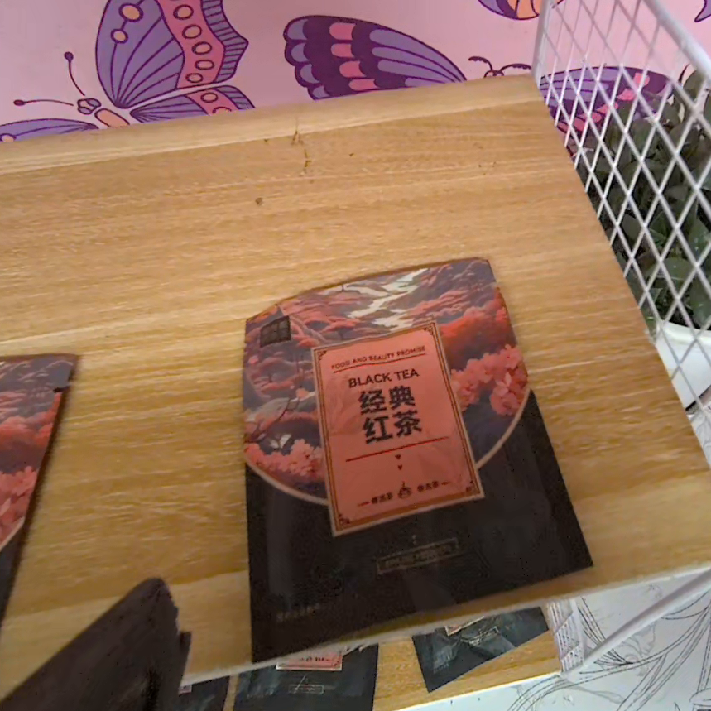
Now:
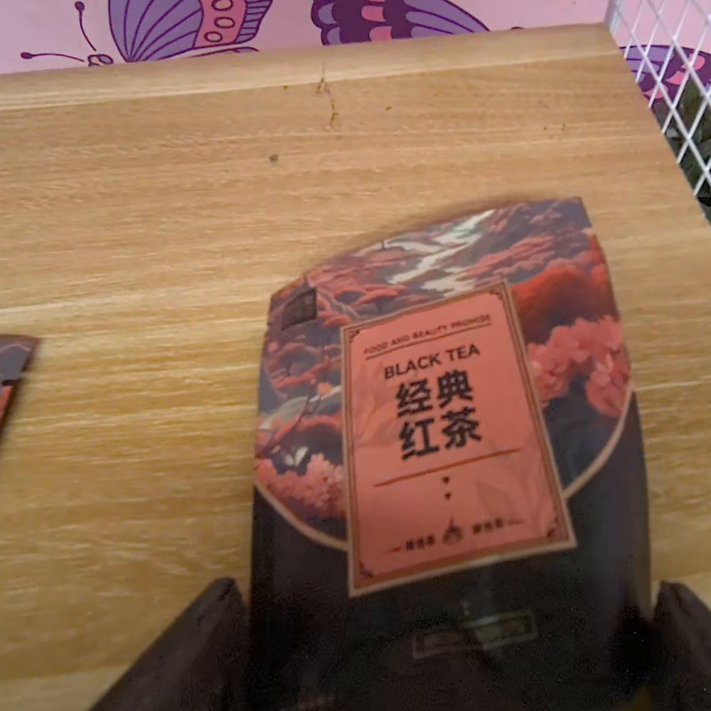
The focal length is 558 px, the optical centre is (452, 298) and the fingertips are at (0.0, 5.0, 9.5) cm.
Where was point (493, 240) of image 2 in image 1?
[426, 291]
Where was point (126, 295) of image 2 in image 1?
[145, 318]
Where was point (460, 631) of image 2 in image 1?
[410, 554]
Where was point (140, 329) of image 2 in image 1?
[158, 343]
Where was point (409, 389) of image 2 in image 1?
[368, 395]
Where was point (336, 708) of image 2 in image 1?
[320, 610]
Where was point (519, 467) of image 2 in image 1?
[447, 448]
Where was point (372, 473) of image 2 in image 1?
[343, 452]
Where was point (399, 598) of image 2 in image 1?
[368, 535]
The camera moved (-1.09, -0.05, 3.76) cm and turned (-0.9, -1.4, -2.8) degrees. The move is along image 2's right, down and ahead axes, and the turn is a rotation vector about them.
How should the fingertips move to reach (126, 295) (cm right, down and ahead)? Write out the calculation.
Match in image 1: (145, 318)
Lens distortion: small
Corrected for the turn = (145, 318) rotated by (0.9, 1.4, 2.8) degrees = (162, 295)
Disparity in x = 162 - 126 = 36 px
Pixels from centre = 162 - 452 = -290 px
Depth = (focal length × move right - pixels from centre × move ahead) / disparity = (558 × (-1.09) - (-290) × 3.76) / 36 = (-608.22 - (-1090.4)) / 36 = 482.18 / 36 = 13.4 cm
Right of the camera = (x - centre x) × depth / focal length = (126 - 452) × 13.4 / 558 = -7.8 cm
Down from the camera = (y - centre y) × depth / focal length = (295 - 298) × 13.4 / 558 = -0.1 cm
From the fingertips = (right, down, depth) - fingertips = (-7.8, -0.1, 13.4) - (0.0, 5.0, 9.5) = (-7.8, -5.1, 3.9) cm
Is that point where the fingertips would close? no
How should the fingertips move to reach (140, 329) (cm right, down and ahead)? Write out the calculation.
Match in image 1: (158, 343)
Lens distortion: small
Corrected for the turn = (158, 343) rotated by (0.9, 1.4, 2.8) degrees = (174, 320)
Disparity in x = 174 - 140 = 34 px
Pixels from centre = 174 - 452 = -278 px
Depth = (focal length × move right - pixels from centre × move ahead) / disparity = (558 × (-1.09) - (-278) × 3.76) / 34 = (-608.22 - (-1045.28)) / 34 = 437.06 / 34 = 12.9 cm
Right of the camera = (x - centre x) × depth / focal length = (140 - 452) × 12.9 / 558 = -7.2 cm
Down from the camera = (y - centre y) × depth / focal length = (329 - 298) × 12.9 / 558 = 0.7 cm
From the fingertips = (right, down, depth) - fingertips = (-7.2, 0.7, 12.9) - (0.0, 5.0, 9.5) = (-7.2, -4.3, 3.4) cm
Is that point where the fingertips would close? no
